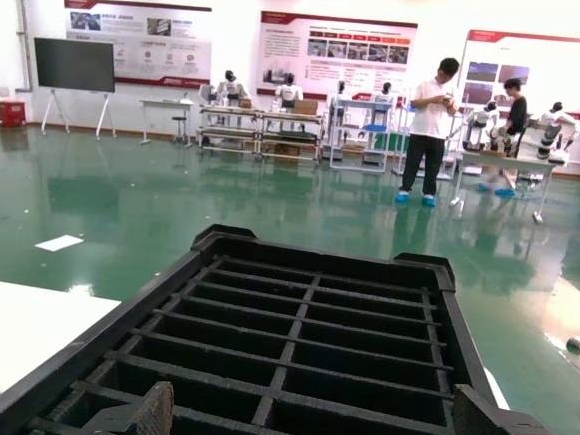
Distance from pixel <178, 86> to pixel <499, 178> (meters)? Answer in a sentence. Measured point to point, pixel <499, 178> and pixel <178, 86> are 5.57 meters apart.
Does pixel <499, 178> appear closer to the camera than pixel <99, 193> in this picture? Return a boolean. false
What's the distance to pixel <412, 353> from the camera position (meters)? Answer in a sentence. Pixel <412, 353> is at a depth of 0.39 meters.
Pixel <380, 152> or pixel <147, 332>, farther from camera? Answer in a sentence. Comparing how far pixel <380, 152> and pixel <147, 332> are from the camera, the farther is pixel <380, 152>.
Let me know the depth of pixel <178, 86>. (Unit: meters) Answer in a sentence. The scene depth at pixel <178, 86> is 6.76 meters.
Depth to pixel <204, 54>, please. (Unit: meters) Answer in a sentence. Pixel <204, 54> appears at a camera distance of 6.58 meters.
